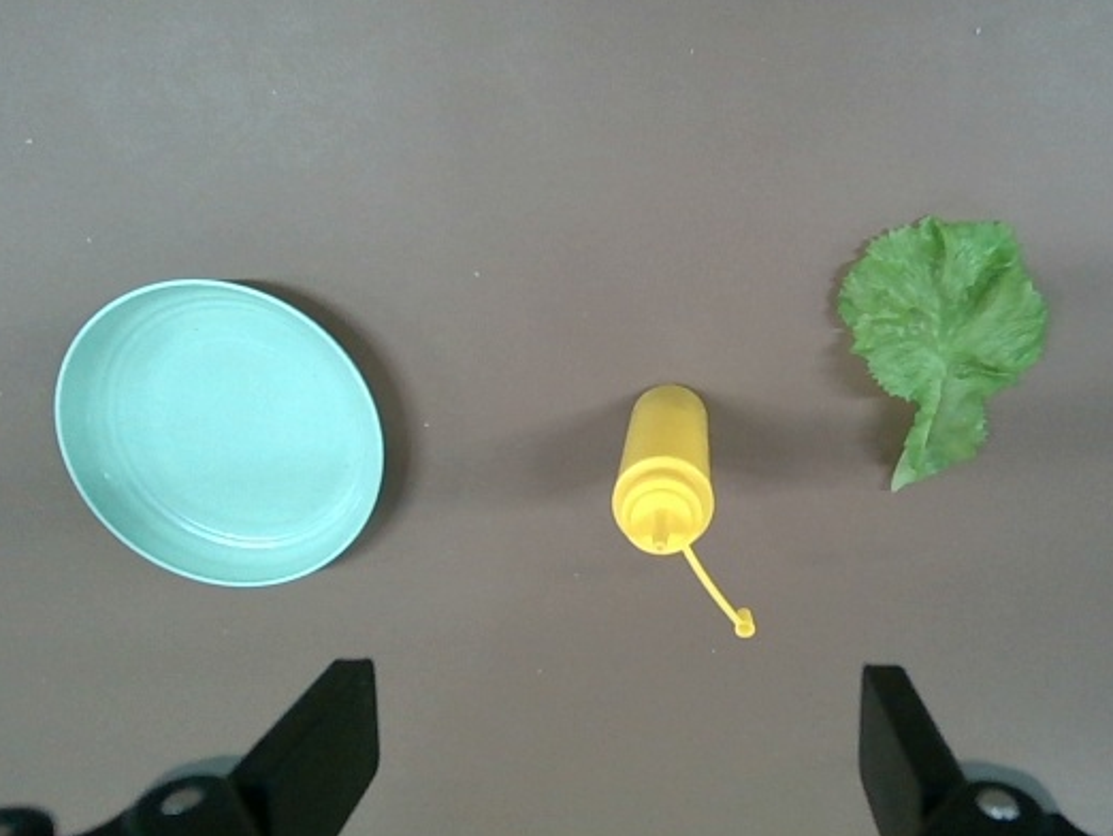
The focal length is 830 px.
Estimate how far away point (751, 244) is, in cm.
48.6
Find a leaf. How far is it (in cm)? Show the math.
Pixel: (939, 303)
Edge pixels: (916, 225), (982, 441)
Size in pixels = sqrt((982 - 916)^2 + (441 - 225)^2) = 226 px
Physical size ≈ 14.0 cm
Distance from the camera = focal length * physical size / size in pixels = 830 * 14.0 / 226 = 51.4 cm
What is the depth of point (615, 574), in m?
0.547
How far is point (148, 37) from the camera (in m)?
0.459
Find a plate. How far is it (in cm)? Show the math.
Pixel: (218, 427)
Edge pixels: (58, 432), (380, 432)
Size in pixels = 380 - 58 = 322 px
Physical size ≈ 19.6 cm
Distance from the camera = focal length * physical size / size in pixels = 830 * 19.6 / 322 = 50.5 cm
